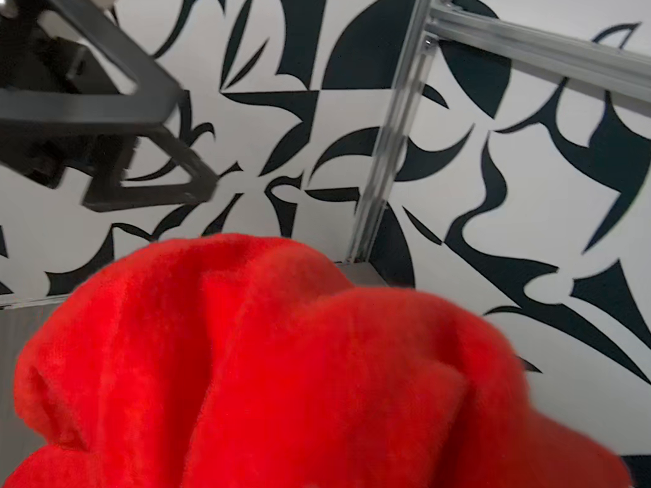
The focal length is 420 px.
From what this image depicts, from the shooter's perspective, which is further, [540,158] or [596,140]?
[540,158]

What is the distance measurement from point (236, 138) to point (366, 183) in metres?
0.27

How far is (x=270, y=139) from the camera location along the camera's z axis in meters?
0.68

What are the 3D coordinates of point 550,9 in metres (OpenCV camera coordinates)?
(0.240, -0.249, 0.539)

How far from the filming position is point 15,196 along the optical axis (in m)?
0.53

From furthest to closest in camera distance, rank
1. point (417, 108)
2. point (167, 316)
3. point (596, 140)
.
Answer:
point (417, 108) > point (596, 140) > point (167, 316)

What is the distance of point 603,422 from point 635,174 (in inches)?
9.74

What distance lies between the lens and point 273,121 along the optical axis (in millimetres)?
661

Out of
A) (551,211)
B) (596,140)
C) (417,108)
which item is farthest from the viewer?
(417,108)

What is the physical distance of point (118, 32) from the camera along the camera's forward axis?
0.13 meters

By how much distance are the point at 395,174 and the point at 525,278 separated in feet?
0.88

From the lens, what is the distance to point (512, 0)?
1.883 ft

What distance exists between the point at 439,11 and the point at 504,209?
0.27m

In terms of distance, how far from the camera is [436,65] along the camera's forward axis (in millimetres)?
683

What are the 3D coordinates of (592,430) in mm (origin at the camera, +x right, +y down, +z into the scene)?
(277, 188, 567)

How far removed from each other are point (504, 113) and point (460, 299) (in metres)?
0.26

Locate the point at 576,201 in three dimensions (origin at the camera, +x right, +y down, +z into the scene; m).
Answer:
(0.263, -0.047, 0.551)

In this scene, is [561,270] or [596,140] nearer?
[596,140]

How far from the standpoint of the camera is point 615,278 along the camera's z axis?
0.53 metres

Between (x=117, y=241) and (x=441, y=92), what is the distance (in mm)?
553

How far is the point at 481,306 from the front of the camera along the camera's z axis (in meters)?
0.68

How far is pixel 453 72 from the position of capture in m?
0.66
